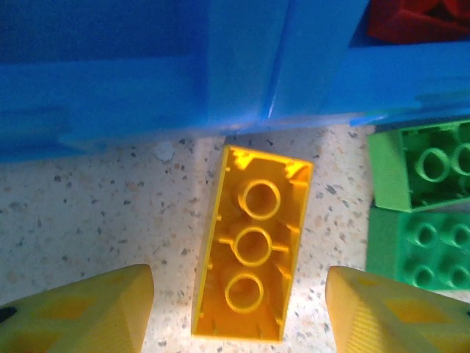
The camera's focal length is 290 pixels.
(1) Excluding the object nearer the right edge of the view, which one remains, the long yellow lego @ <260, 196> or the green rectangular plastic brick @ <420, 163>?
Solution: The long yellow lego.
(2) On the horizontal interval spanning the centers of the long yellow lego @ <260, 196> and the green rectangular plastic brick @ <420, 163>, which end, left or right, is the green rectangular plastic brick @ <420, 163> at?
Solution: Right.
